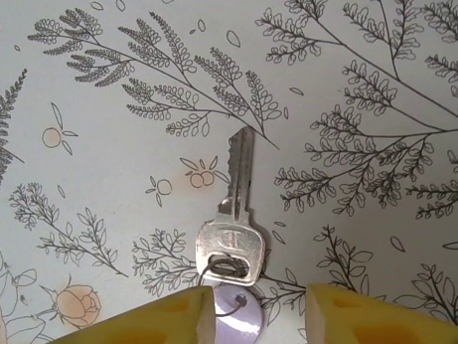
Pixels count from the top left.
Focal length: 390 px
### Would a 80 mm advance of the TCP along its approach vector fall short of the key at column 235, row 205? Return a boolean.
False

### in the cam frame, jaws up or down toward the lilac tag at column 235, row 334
Down

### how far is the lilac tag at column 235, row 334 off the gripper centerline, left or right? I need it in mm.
8 mm left

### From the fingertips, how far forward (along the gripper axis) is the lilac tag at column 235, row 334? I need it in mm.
About 24 mm

